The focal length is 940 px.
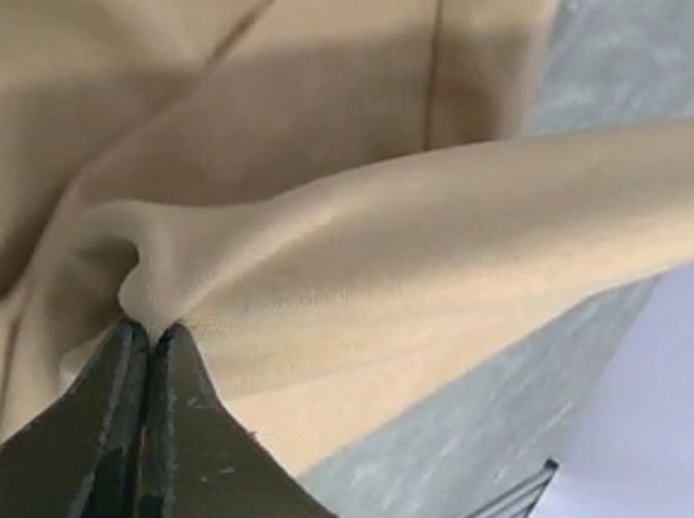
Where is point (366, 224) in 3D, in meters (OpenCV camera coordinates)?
(0.003, -0.007, 0.190)

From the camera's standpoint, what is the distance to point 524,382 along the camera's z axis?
651mm

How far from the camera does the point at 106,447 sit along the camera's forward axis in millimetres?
91

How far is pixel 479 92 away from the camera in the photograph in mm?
313

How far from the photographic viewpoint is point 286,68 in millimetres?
250

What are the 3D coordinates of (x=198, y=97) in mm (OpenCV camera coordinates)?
(-37, -40, 230)

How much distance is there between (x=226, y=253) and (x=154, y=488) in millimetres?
77

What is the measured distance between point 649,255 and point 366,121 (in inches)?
3.43

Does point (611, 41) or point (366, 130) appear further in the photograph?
point (611, 41)

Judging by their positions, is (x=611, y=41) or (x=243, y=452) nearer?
(x=243, y=452)

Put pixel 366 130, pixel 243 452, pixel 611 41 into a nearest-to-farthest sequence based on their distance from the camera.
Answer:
1. pixel 243 452
2. pixel 366 130
3. pixel 611 41

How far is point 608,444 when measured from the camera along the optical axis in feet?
2.806

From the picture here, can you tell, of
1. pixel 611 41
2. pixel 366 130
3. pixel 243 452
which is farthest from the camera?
pixel 611 41

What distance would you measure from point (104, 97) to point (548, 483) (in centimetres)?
76.4

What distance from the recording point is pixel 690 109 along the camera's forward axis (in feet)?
1.892

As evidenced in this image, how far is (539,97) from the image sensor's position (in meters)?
0.407

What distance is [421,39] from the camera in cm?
28.7

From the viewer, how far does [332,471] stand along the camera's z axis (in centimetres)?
47.3

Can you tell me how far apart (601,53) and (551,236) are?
0.231m

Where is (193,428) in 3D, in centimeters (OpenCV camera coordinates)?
(-1.6, 1.8, 9.8)

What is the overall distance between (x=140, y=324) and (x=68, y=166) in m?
0.083

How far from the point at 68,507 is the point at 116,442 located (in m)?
0.018
